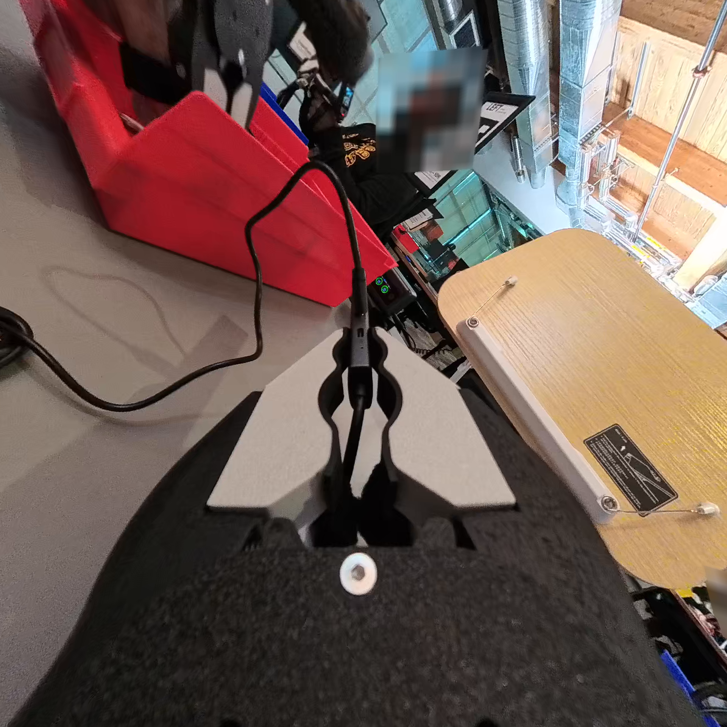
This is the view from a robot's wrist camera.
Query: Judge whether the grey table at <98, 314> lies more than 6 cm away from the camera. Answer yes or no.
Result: Yes.
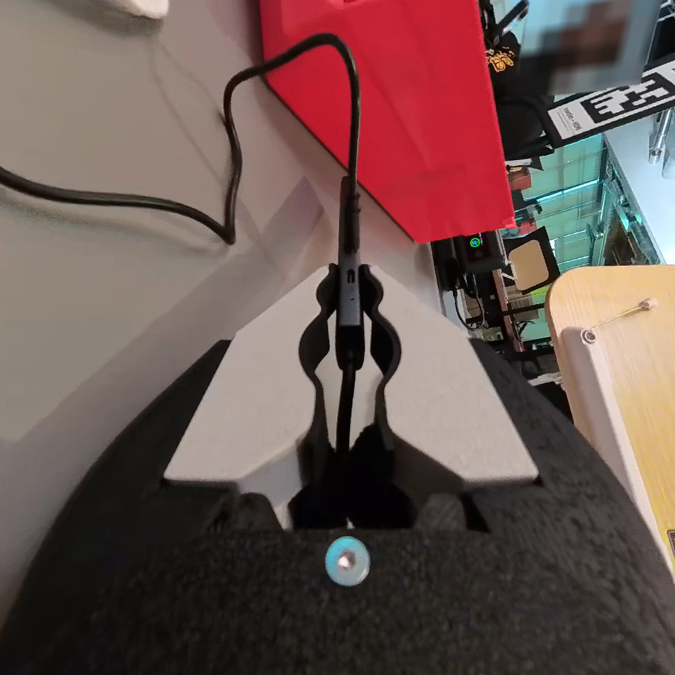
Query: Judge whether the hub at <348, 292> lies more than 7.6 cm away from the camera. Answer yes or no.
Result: Yes.
